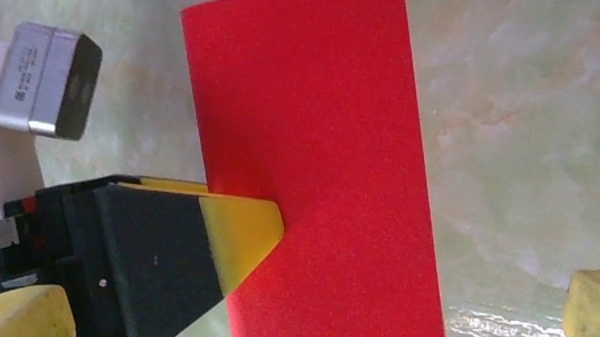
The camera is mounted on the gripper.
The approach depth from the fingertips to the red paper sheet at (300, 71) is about 13.3 cm.
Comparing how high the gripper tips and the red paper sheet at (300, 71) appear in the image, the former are lower.
